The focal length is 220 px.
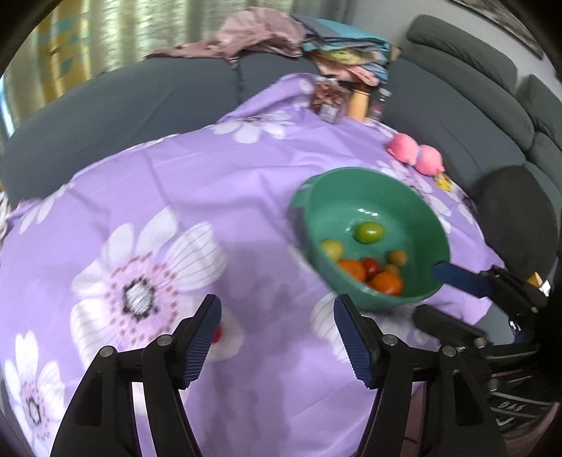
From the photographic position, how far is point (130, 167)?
345mm

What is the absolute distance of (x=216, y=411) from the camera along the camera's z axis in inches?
6.29

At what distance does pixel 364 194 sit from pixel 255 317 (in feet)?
0.782

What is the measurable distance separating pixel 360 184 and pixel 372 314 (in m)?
0.190

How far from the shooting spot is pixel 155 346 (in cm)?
6.6

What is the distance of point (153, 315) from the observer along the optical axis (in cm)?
20.2

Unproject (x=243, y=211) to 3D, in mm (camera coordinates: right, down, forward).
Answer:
(-48, -39, 278)

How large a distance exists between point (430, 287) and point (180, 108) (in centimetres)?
61.1

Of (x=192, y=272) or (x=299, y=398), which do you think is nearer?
(x=299, y=398)

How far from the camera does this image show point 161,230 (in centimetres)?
25.0

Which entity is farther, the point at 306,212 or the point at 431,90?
the point at 431,90

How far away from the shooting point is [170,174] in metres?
0.342

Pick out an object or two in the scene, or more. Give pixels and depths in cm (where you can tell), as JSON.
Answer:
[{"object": "green fruit", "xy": [368, 232], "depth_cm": 28.8}, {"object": "purple flowered cloth", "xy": [210, 182], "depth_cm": 33.6}, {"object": "grey sofa", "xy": [456, 105]}, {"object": "green bowl", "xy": [368, 174], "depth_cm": 29.3}]

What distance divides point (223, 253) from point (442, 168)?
0.617 metres

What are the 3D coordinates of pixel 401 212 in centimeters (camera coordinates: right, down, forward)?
(19.1, -4.5, 30.2)

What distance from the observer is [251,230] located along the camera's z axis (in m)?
0.263

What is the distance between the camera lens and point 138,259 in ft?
0.710

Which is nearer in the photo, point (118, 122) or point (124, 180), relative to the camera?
point (124, 180)
